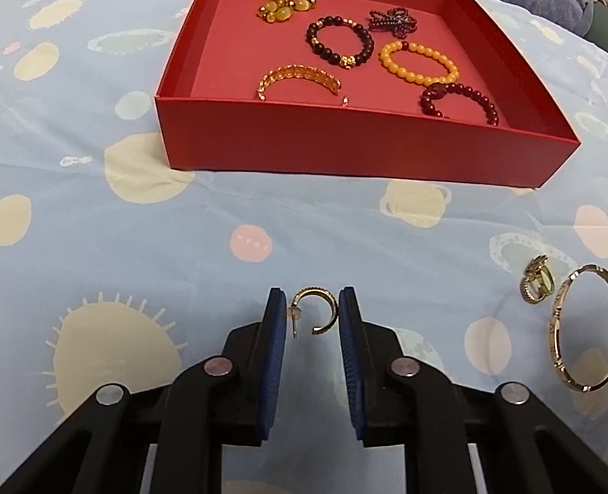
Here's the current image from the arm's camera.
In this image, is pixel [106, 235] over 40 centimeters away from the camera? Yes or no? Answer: No
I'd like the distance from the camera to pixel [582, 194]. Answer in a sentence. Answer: It's 22.2 centimeters away.
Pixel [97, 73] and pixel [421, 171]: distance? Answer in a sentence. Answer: That's roughly 22.7 centimeters.
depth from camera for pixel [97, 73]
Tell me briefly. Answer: About 20.3 centimeters from the camera.
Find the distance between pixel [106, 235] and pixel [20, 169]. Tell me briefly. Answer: Around 8.1 centimeters, point to point.
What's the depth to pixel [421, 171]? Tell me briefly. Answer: Roughly 19.1 centimeters.
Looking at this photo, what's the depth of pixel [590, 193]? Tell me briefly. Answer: Roughly 22.5 centimeters.
